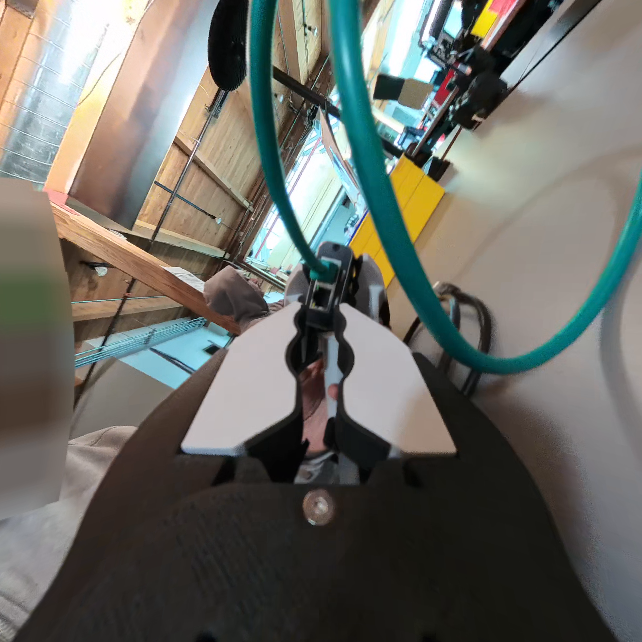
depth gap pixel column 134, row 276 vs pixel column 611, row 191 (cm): 181.6
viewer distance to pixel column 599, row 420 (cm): 9.5
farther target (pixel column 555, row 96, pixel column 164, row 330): pixel column 164, row 330
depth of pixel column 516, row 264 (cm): 18.6
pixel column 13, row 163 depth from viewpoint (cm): 153.6
